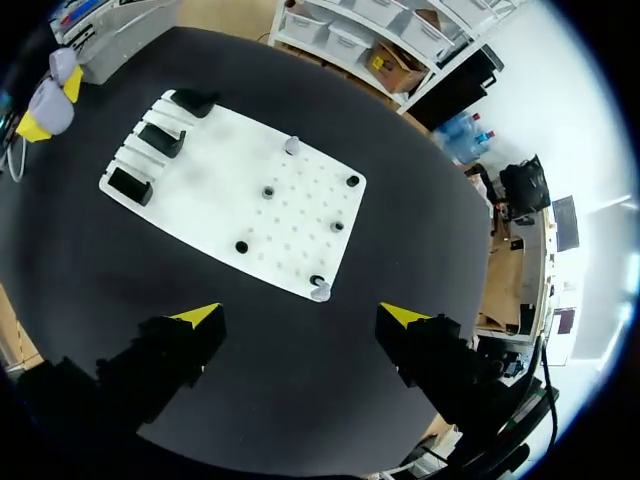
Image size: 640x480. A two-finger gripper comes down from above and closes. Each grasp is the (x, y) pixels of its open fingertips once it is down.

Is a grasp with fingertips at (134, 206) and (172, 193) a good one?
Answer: Yes

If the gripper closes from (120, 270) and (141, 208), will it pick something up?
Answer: No

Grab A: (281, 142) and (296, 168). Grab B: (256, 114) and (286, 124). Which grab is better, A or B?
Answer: A

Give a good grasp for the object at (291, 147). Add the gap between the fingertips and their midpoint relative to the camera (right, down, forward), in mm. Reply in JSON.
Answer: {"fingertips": [[271, 148], [303, 162]], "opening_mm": 38, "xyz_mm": [-21, -84, 216]}

